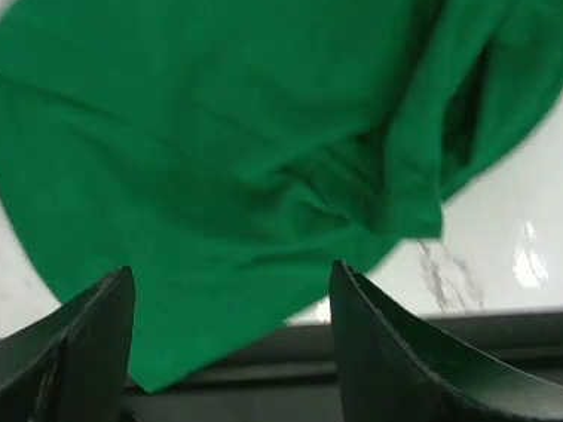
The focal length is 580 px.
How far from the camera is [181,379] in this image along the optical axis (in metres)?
0.295

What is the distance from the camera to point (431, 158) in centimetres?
24.5

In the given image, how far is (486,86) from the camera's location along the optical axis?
24.9 centimetres

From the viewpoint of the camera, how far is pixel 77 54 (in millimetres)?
239

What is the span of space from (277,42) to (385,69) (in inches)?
1.97

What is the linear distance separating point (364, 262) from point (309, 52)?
10.1cm

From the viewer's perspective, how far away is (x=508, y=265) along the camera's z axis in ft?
1.008

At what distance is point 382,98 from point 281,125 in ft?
0.151

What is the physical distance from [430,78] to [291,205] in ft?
0.263

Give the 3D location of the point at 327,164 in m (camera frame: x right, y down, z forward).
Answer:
(0.020, -0.021, 0.266)

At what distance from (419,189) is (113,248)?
5.46 inches

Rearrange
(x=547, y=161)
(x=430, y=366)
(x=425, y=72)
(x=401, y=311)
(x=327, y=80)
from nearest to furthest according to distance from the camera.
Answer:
(x=430, y=366) < (x=401, y=311) < (x=425, y=72) < (x=327, y=80) < (x=547, y=161)

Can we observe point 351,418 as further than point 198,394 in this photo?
No

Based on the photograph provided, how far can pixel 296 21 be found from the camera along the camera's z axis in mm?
252

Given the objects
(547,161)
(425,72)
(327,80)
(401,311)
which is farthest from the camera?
(547,161)

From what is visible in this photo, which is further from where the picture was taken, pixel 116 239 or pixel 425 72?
pixel 116 239

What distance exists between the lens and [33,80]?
239 millimetres

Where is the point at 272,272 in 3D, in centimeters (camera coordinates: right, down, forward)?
(-0.5, 2.9, 27.8)

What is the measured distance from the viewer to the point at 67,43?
0.237 metres

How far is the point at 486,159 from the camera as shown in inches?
10.12

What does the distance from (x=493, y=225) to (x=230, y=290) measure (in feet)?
0.444

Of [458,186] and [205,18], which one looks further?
[458,186]

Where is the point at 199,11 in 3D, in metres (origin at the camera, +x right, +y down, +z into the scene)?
(-0.035, -0.085, 0.243)
